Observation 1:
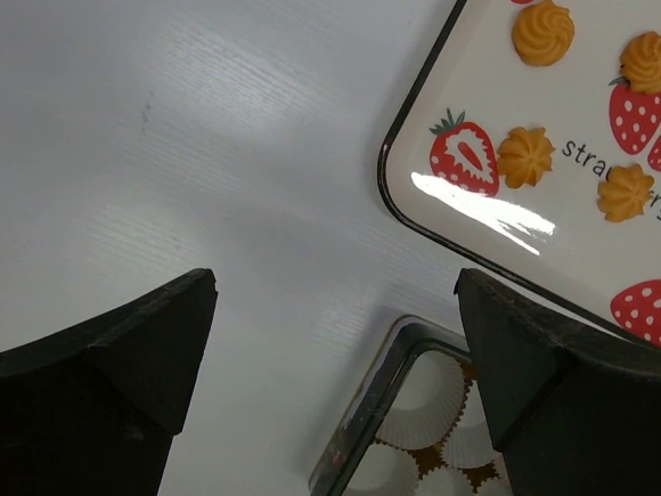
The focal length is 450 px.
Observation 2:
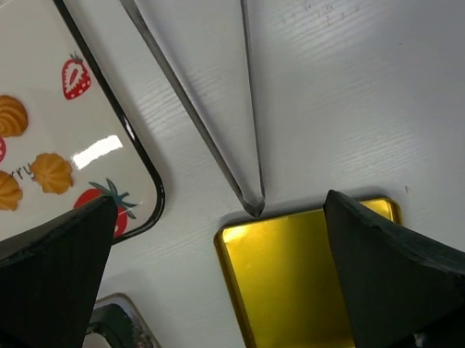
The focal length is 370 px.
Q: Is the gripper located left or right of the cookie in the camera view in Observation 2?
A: right
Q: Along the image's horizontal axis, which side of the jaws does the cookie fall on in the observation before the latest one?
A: right
